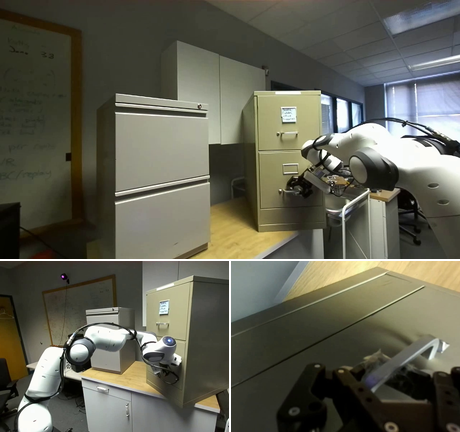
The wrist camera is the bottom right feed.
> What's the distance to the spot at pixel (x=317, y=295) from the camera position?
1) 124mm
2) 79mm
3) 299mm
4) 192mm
3
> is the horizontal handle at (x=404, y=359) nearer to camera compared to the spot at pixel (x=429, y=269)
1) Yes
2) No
1
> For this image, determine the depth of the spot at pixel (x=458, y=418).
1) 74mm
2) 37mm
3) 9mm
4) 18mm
1
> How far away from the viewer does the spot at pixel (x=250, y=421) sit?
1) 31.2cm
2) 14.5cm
2
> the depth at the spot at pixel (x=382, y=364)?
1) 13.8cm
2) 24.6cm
1
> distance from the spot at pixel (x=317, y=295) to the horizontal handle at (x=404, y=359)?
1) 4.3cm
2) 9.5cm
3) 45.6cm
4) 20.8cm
4
